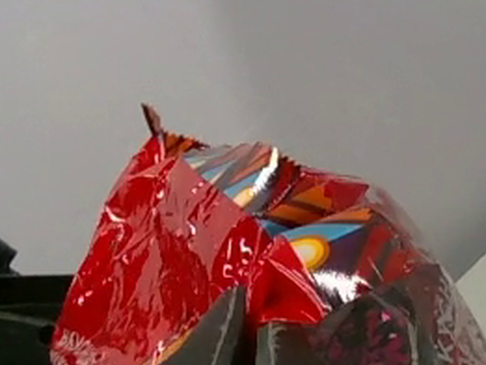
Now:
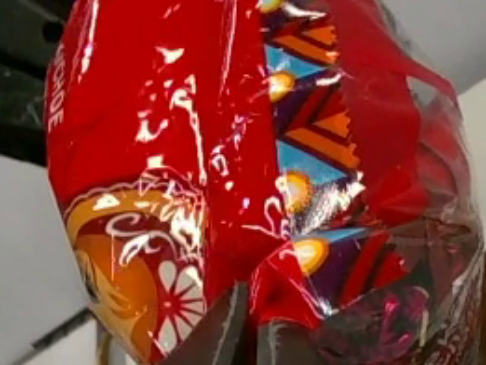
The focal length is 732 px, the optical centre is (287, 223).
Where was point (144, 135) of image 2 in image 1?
out of view
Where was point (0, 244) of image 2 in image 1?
out of view
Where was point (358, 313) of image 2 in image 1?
moved
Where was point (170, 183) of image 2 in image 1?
out of view
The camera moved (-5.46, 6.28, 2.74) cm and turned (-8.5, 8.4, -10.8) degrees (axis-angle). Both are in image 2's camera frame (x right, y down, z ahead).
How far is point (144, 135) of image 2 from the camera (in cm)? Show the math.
Match in image 1: out of view, so can't triangulate
Estimated depth ~ 17.5 cm
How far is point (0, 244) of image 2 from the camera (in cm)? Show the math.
Match in image 1: out of view, so can't triangulate
Estimated depth ~ 94.6 cm
